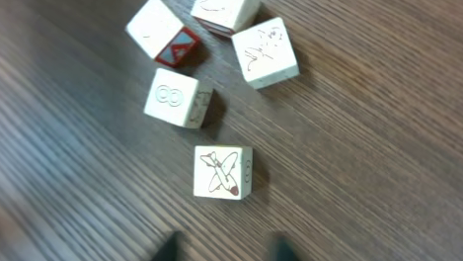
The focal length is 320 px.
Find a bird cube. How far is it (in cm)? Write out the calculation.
Pixel: (222, 175)
Edge pixels: (194, 173), (251, 173)
Span in pixels = 251 - 194 = 57 px
Physical span: about 3.5 cm
Distance = focal length * physical span / span in pixels = 320 * 3.5 / 57 = 19.6 cm
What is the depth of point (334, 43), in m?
0.200
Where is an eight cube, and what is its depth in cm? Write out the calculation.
Pixel: (178, 100)
Edge pixels: (150, 90), (207, 109)
Span in pixels = sqrt((207 - 150)^2 + (109 - 90)^2) = 60 px
Physical span: about 3.8 cm
Distance = focal length * physical span / span in pixels = 320 * 3.8 / 60 = 20.3 cm
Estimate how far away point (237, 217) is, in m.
0.213
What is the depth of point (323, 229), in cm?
19.8
